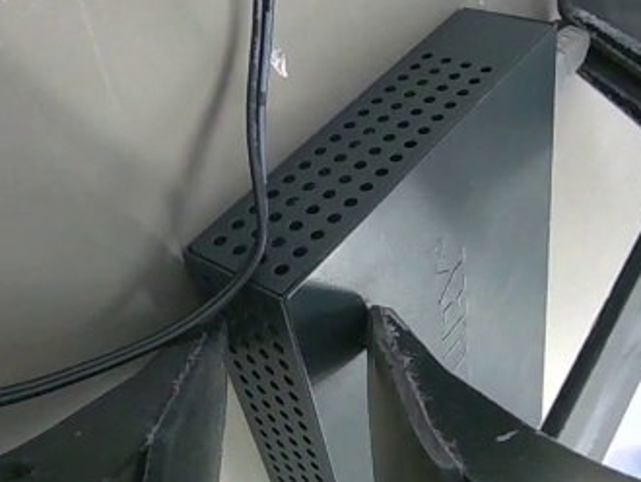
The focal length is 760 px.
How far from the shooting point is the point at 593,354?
17.09 inches

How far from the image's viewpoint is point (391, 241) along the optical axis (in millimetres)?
146

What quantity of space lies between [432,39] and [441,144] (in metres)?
0.038

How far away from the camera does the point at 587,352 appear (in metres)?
0.434

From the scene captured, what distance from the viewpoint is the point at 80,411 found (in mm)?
92

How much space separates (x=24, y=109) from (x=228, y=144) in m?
0.042

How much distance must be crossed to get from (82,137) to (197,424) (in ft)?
0.152

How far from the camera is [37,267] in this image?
0.111m

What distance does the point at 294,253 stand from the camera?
0.132 m

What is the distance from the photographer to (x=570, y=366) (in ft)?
1.294

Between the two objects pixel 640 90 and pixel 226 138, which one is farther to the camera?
pixel 640 90

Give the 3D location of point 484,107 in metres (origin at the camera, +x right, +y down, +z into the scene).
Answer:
(0.034, -0.027, 0.157)

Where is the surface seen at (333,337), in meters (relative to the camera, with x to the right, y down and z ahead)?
(0.002, 0.018, 0.141)

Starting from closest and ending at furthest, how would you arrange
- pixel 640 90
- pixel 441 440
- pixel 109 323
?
pixel 441 440, pixel 109 323, pixel 640 90

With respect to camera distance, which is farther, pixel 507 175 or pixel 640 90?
pixel 640 90

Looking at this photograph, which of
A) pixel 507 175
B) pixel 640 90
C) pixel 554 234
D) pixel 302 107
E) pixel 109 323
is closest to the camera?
pixel 109 323

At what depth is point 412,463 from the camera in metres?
0.076

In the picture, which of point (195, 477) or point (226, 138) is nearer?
point (195, 477)

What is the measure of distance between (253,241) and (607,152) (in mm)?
232

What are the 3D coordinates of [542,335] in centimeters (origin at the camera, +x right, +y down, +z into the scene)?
(7.2, 3.1, 25.0)

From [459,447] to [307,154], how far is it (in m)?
0.080

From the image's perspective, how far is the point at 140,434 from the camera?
0.085 metres

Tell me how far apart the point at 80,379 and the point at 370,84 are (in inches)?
3.40
